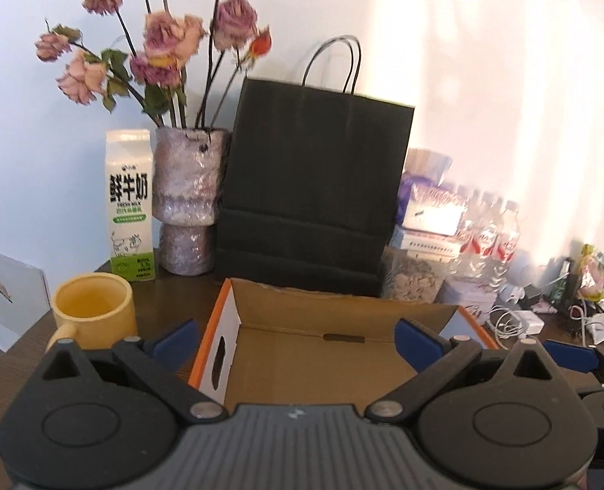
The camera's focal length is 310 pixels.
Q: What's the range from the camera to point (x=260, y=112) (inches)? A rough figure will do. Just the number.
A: 16
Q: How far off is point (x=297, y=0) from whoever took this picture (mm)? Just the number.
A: 426
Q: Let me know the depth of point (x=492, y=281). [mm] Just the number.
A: 565
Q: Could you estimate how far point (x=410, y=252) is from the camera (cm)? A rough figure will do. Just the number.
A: 44
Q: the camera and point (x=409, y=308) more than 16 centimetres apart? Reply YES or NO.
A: YES
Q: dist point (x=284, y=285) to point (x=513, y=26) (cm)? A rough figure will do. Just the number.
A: 73
